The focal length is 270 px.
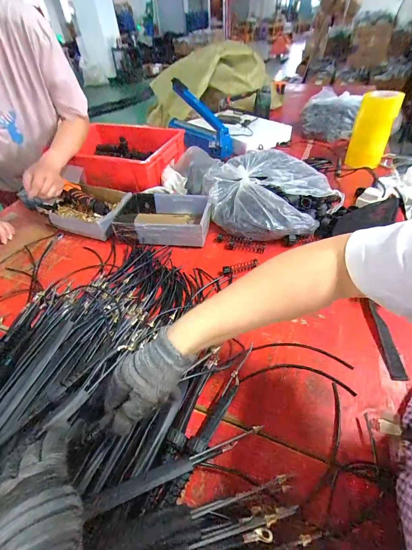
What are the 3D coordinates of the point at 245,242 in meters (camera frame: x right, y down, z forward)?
(0.103, -0.084, 0.697)

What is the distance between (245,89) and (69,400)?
154.2 cm

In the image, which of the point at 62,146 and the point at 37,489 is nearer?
the point at 37,489

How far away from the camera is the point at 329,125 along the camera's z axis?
114.8cm

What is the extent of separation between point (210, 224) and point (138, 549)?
635 millimetres

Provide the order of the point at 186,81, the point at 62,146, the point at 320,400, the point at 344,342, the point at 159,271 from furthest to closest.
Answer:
1. the point at 186,81
2. the point at 62,146
3. the point at 159,271
4. the point at 344,342
5. the point at 320,400

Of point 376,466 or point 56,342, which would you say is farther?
point 56,342

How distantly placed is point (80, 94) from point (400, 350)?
110.5 cm

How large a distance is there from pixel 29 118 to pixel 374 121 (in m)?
1.09

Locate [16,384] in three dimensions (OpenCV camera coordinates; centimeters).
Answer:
(-29.3, 16.9, 41.5)

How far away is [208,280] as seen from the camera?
642 millimetres

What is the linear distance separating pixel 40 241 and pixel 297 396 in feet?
2.50

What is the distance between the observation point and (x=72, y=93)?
82.9 centimetres

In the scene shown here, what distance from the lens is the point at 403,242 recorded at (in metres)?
0.24

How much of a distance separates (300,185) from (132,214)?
50.4 centimetres

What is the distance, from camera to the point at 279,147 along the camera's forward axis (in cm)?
117.7

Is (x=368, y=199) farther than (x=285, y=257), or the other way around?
(x=368, y=199)

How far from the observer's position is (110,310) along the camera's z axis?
0.51 metres

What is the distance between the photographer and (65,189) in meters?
0.83

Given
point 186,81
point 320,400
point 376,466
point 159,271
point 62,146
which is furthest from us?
point 186,81

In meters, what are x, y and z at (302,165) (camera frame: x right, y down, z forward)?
(0.292, -0.330, 0.811)

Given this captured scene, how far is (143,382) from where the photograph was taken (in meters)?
0.28

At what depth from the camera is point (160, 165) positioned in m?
0.86
